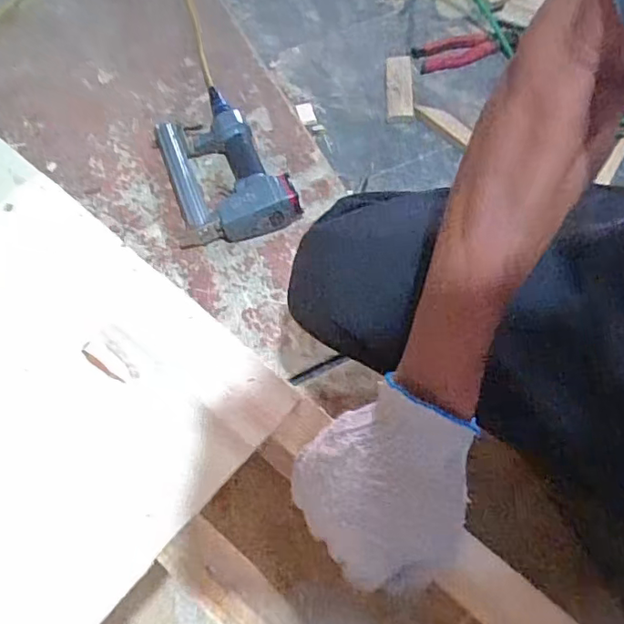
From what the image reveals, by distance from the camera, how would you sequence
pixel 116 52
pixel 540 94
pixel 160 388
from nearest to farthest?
pixel 540 94, pixel 160 388, pixel 116 52

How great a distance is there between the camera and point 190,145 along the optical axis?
0.86 meters

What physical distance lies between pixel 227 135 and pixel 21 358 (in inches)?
19.65

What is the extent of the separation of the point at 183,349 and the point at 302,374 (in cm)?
29.7

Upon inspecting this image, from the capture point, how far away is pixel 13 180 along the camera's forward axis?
1.649ft

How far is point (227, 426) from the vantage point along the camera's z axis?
1.303 feet

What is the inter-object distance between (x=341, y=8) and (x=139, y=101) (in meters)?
0.40

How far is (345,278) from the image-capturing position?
489 mm

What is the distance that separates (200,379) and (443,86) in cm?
71.1

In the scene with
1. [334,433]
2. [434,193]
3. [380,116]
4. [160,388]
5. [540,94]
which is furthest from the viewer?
[380,116]

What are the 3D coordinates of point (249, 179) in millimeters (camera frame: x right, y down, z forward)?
(-84, -177, 766)

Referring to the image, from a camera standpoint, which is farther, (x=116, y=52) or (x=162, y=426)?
(x=116, y=52)

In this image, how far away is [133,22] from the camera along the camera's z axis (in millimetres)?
1025

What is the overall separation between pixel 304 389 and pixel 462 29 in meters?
0.69

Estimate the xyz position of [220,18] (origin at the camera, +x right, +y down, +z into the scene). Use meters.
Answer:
(-0.163, -0.523, 1.017)

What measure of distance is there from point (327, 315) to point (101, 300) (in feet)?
0.60

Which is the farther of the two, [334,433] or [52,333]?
[52,333]

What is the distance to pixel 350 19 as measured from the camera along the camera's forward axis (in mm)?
994

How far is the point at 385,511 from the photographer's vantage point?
12.95 inches

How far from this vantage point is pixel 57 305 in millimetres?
449

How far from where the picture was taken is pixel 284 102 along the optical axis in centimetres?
92.5

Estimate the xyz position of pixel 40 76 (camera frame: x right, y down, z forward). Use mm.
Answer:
(-464, -402, 975)

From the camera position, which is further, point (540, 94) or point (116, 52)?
point (116, 52)
